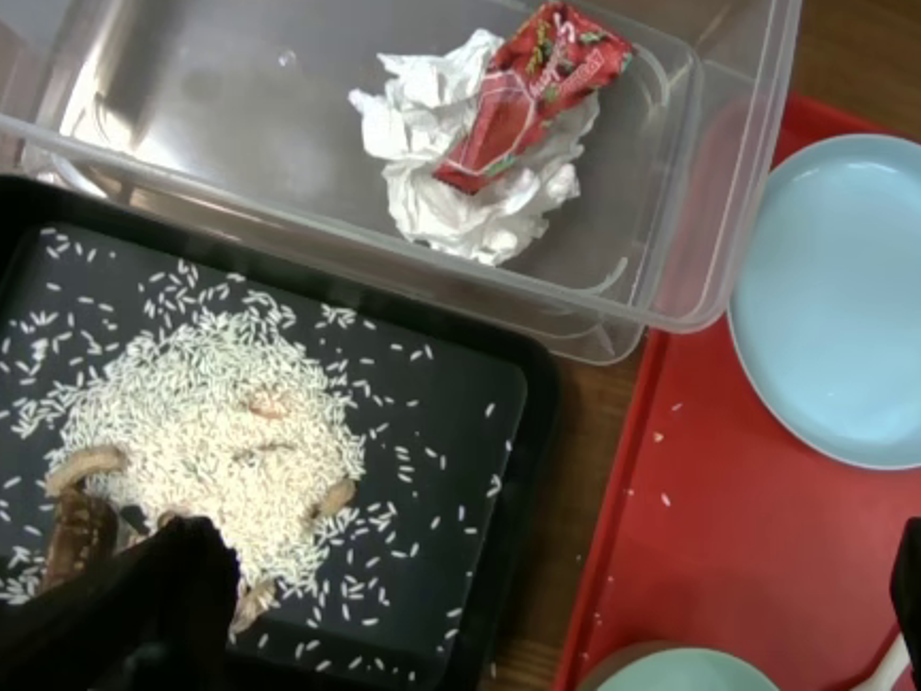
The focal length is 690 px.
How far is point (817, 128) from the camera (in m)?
0.395
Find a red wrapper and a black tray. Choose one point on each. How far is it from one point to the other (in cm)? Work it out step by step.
Red wrapper: pixel (560, 60), depth ≈ 34.5 cm
Black tray: pixel (18, 232), depth ≈ 31.0 cm
Offset in the image plane ≈ 26.2 cm
Depth offset = 34.5 − 31.0 = 3.5 cm
Total distance = √(offset in the image plane² + depth offset²) = √(26.2² + 3.5²) = 26.4 cm
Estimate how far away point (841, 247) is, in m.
0.393
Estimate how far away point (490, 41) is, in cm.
34.0
